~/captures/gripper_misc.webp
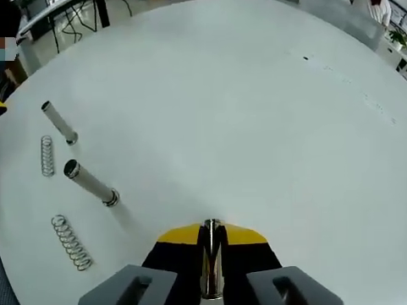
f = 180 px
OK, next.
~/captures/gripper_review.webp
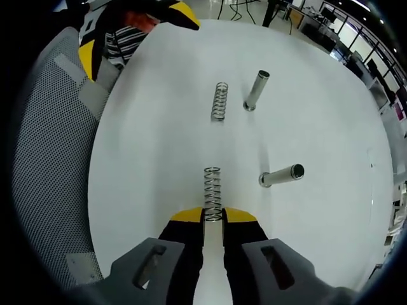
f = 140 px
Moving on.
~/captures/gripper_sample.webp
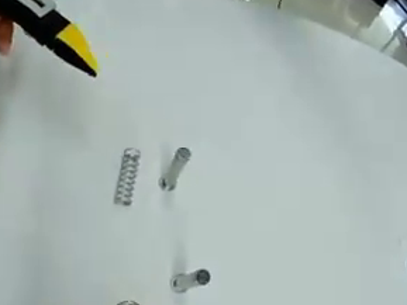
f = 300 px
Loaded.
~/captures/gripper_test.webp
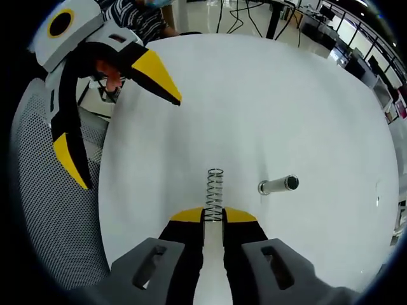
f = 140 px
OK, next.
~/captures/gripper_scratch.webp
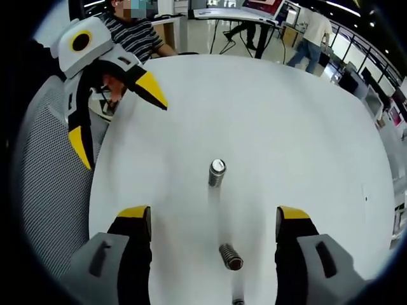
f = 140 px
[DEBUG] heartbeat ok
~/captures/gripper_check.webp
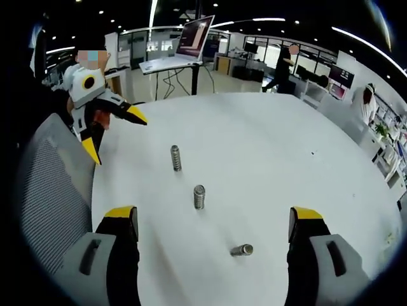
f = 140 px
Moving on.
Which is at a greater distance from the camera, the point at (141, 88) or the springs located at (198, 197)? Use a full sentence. Given the point at (141, 88) and the springs located at (198, 197), the farther one from the lens is the point at (141, 88).
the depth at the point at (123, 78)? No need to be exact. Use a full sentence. The point at (123, 78) appears at a camera distance of 56 inches.
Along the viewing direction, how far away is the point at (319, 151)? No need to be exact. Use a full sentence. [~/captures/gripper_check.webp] The point at (319, 151) lies at roughly 14 inches from the camera.
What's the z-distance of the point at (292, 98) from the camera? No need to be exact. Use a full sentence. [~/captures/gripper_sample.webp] The estimated depth of the point at (292, 98) from the camera is 16 inches.
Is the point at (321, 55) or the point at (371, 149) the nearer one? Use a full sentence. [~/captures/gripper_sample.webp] The point at (321, 55) and the point at (371, 149) differ in depth, and the closer of them is the point at (371, 149).
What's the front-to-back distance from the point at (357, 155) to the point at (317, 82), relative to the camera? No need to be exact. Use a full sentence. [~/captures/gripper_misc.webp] The camera's distance to the point at (317, 82) is greater than its distance to the point at (357, 155) by 3 inches.
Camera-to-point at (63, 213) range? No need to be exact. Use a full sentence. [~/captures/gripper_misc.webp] The camera depth at the point at (63, 213) is 5 inches.
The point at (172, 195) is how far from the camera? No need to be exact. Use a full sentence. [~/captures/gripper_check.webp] The range from the camera to the point at (172, 195) is 9 inches.
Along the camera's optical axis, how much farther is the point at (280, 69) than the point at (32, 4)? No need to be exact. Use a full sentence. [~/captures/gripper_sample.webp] Subtracting the depth of the point at (32, 4) from that of the point at (280, 69) gives 9 inches.
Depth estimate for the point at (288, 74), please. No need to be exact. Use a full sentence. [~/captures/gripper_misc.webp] The distance from the camera to the point at (288, 74) is 9 inches.
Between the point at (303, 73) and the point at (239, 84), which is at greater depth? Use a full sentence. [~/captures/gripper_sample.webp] In terms of distance to the camera, between the point at (303, 73) and the point at (239, 84) the larger belongs to the point at (303, 73).
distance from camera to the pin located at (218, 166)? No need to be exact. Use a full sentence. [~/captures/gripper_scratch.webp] Relative to the camera, the pin located at (218, 166) sits at a depth of 5 inches.
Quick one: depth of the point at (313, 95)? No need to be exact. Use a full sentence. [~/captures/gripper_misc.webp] From the look of it, the point at (313, 95) is 8 inches from the camera.
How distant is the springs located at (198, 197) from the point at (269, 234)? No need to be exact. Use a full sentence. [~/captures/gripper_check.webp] The segment joining the point at (269, 234) and the springs located at (198, 197) has a length of 5 inches.
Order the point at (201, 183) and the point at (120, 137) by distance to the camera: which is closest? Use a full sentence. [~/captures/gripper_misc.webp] Depth-wise, of the point at (201, 183) and the point at (120, 137), the nearer is the point at (201, 183).
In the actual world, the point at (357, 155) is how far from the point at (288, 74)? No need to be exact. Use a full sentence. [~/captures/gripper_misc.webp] The point at (357, 155) and the point at (288, 74) are 6 inches apart.
